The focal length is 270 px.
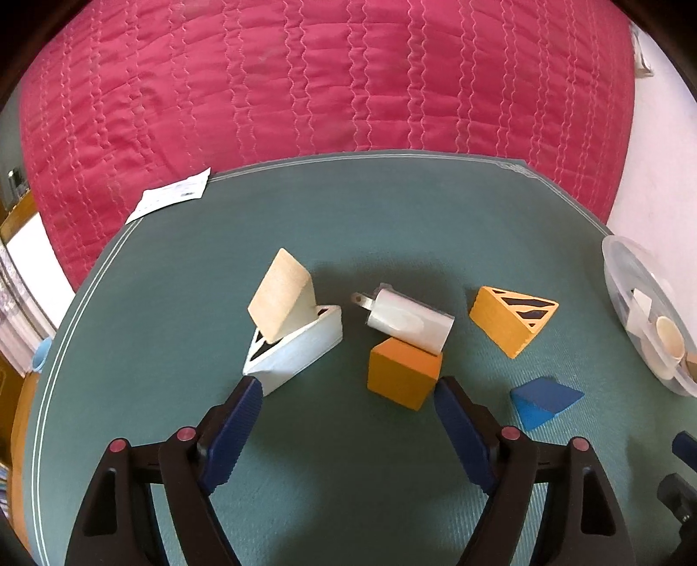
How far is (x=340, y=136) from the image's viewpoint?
39.5 cm

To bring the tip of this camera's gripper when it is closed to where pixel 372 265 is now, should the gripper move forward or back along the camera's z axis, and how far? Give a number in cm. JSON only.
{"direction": "forward", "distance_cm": 7.5}

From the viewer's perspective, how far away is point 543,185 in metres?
0.359

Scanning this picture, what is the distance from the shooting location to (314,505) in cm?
9.7

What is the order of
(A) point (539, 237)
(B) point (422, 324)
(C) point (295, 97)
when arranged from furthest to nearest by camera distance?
(C) point (295, 97) → (A) point (539, 237) → (B) point (422, 324)

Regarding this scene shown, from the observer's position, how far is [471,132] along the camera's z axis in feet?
1.322

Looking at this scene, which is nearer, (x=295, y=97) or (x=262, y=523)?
(x=262, y=523)

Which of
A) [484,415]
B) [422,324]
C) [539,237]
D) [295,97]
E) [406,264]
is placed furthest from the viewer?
[295,97]

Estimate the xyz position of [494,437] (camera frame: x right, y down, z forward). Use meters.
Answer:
(0.044, 0.041, 0.067)

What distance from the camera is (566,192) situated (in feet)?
1.155

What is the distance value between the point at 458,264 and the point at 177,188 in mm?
427

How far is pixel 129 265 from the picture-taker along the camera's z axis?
22.7 cm

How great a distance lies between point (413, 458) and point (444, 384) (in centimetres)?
4.4

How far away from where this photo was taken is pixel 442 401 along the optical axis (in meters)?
0.099

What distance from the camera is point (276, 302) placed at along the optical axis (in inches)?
4.81

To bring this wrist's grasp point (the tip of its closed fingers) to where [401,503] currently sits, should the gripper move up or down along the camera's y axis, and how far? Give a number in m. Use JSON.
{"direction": "down", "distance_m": 0.055}

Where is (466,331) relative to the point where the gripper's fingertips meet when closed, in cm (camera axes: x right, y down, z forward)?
(7.5, -1.8, 3.0)

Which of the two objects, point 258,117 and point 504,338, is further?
point 258,117

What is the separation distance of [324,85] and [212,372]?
443mm

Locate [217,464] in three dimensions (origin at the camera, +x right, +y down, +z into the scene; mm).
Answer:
(-41, 49, 64)

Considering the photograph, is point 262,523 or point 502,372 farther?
point 502,372

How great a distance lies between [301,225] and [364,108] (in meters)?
0.291

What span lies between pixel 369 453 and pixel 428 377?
0.049m

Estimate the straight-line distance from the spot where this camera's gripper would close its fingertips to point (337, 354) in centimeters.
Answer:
2.5

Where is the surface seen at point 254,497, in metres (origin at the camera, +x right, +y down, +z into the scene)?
(-0.046, 0.092, 0.098)

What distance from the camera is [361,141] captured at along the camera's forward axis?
40.7cm

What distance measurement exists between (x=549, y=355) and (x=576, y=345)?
0.109 ft
